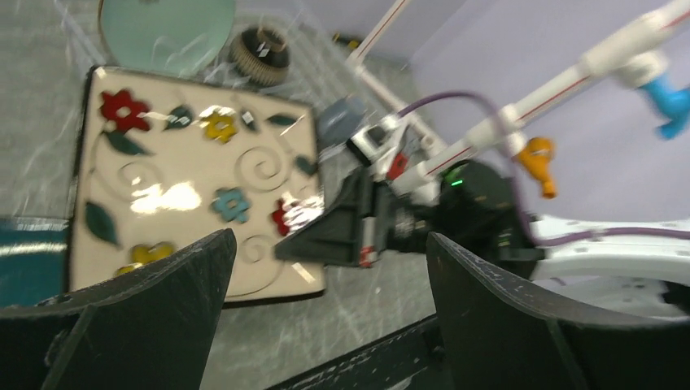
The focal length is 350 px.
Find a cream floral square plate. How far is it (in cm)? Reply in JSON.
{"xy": [194, 153], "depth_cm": 32.6}
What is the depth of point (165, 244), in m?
0.294
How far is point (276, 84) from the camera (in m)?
0.694
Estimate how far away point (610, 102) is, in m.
0.709
